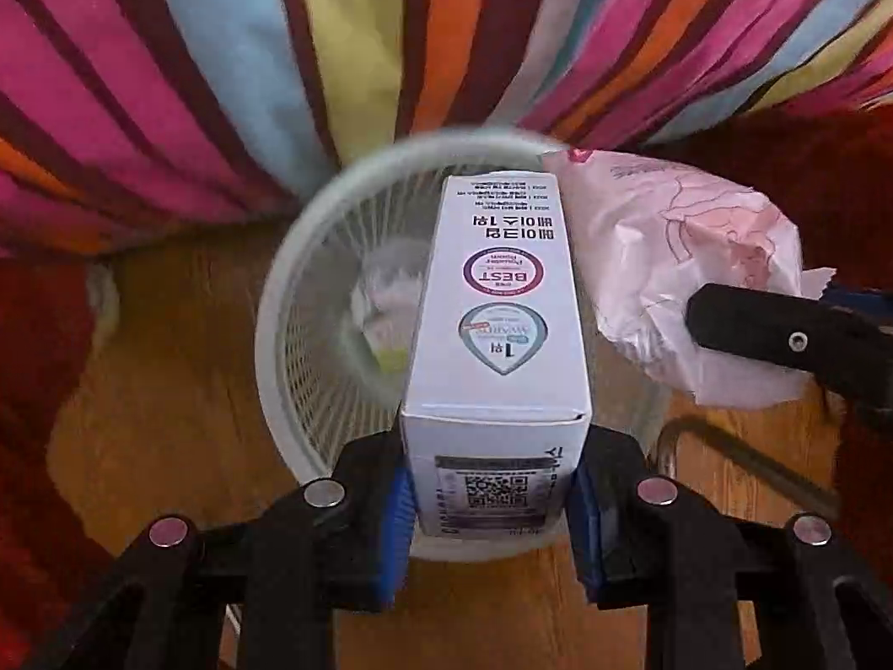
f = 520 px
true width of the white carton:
0.029 metres
